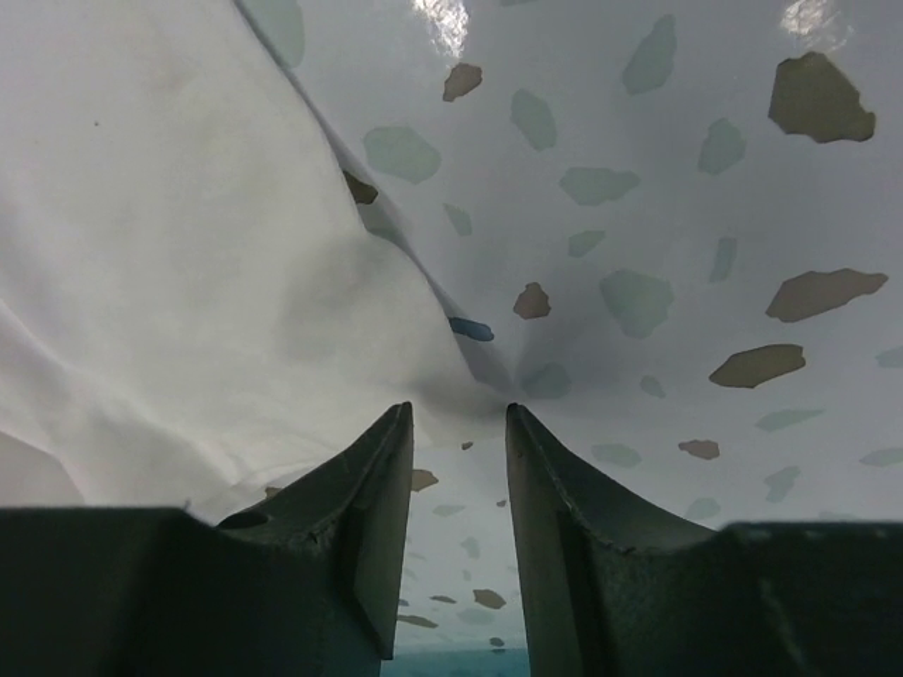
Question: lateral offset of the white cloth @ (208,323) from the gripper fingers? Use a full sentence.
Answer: To line the gripper up with the white cloth, it needs to move 0.073 m to the left.

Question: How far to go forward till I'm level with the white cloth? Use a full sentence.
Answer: Along where the gripper points, the separation between its tips and the white cloth is 0.027 m.

